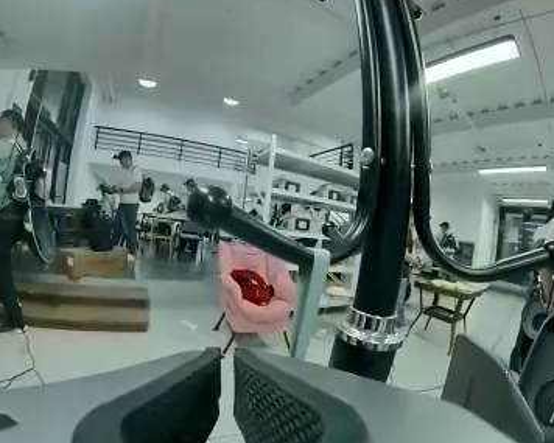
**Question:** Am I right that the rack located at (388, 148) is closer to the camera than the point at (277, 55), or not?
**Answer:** Yep

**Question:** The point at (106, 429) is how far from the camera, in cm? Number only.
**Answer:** 3.9

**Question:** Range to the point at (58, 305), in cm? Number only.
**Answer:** 153.7

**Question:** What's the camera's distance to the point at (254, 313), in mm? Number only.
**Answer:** 1704

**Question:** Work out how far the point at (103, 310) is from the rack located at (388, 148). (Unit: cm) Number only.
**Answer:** 250.1

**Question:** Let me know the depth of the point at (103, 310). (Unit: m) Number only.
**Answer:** 1.751

